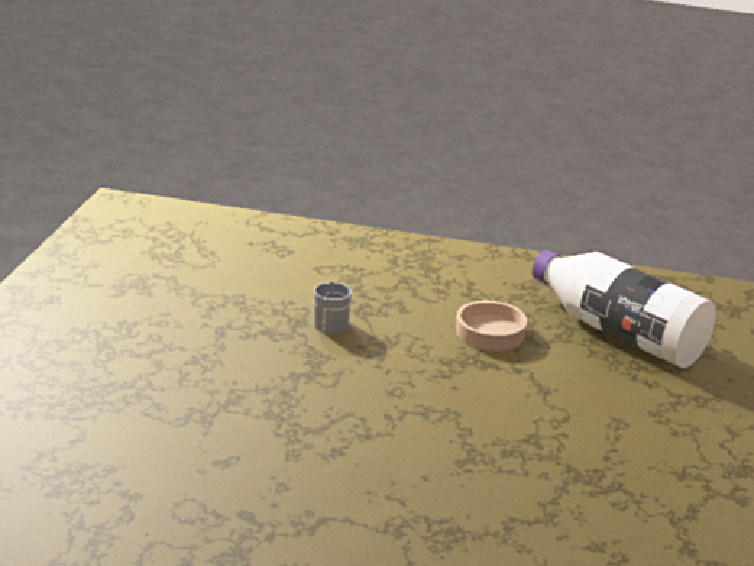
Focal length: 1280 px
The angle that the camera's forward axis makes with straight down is 62 degrees.
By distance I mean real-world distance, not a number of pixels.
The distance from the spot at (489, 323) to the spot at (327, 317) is 14.8 cm.
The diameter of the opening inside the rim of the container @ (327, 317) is 3.1 cm.
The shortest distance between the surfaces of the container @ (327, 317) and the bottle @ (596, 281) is 17.9 cm.
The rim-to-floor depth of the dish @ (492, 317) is 1.3 cm.
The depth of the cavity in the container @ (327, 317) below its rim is 3.2 cm.
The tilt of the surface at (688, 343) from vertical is 0 degrees.
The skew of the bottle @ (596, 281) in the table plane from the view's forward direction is 47 degrees.
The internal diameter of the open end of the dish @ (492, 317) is 5.7 cm.
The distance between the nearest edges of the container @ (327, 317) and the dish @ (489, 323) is 9.5 cm.
